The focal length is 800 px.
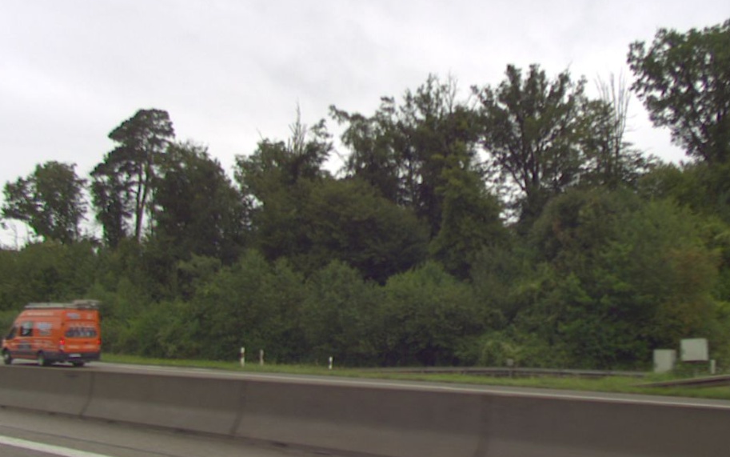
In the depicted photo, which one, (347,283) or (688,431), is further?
(347,283)

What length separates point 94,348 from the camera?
114 feet

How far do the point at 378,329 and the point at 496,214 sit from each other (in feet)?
69.5

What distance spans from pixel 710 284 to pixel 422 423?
38.5m

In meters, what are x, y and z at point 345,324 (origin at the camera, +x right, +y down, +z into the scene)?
(-1.20, 5.72, 48.56)

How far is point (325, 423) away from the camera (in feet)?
31.3

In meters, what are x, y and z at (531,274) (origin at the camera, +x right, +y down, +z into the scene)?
(10.79, 2.95, 51.51)

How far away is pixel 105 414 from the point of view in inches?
500

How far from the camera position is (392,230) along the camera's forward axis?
70.7m

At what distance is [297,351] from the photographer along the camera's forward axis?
5350 centimetres

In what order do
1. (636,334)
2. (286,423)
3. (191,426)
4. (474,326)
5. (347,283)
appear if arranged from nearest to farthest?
(286,423) < (191,426) < (636,334) < (474,326) < (347,283)

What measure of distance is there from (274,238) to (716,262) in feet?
144

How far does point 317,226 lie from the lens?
77082 mm

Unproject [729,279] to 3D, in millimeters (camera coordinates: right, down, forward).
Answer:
(24870, 3405, 53935)

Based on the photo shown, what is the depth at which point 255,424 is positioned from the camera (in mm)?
10335

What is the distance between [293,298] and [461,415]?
154ft

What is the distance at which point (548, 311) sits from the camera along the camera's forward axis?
48.4 metres

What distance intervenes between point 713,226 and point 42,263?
5991 cm

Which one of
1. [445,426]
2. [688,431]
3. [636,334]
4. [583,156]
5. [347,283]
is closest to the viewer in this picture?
[688,431]

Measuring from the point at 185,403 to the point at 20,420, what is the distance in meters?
3.38

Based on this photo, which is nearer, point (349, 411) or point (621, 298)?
point (349, 411)

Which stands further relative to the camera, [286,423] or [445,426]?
[286,423]

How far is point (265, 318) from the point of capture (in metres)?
56.7
